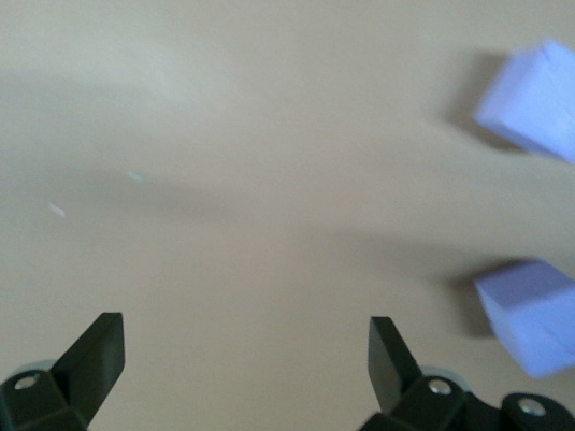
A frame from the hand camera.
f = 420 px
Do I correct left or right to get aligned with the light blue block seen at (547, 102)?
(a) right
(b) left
(a)
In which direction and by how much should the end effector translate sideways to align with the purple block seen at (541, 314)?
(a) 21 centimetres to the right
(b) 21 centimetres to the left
(a)
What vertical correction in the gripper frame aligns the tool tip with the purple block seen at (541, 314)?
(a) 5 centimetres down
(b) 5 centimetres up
(a)
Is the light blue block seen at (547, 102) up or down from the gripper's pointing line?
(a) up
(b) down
(a)
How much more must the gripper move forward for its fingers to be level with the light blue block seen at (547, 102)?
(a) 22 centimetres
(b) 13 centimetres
(b)
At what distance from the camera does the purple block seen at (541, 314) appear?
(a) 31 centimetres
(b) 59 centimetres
(a)
